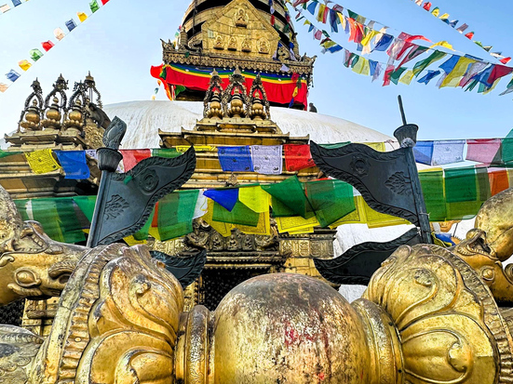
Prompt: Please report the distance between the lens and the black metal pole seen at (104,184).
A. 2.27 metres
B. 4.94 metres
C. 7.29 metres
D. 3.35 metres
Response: B

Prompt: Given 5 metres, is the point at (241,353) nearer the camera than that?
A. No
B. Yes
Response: B

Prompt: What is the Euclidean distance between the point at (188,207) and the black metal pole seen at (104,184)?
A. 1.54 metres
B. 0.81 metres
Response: A

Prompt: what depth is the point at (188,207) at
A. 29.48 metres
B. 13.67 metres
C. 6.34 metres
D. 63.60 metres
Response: C

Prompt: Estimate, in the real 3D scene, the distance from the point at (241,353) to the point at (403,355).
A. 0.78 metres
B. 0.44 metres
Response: A

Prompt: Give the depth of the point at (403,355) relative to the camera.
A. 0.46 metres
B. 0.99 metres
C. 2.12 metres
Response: C

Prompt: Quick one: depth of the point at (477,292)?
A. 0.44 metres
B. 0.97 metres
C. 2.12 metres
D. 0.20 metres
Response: C

